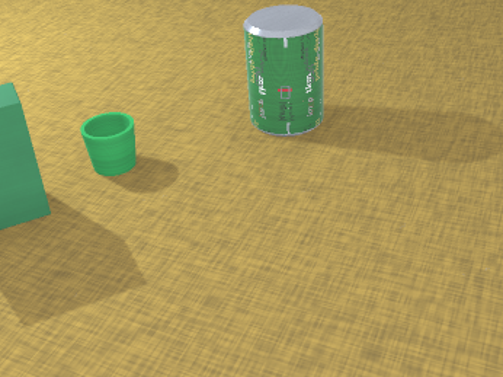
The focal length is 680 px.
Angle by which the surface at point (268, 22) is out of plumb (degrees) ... 89°
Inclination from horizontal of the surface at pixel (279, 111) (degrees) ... 90°
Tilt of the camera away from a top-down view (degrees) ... 55°
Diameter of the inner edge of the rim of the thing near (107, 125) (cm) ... 4 centimeters
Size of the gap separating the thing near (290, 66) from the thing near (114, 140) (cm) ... 12 centimeters
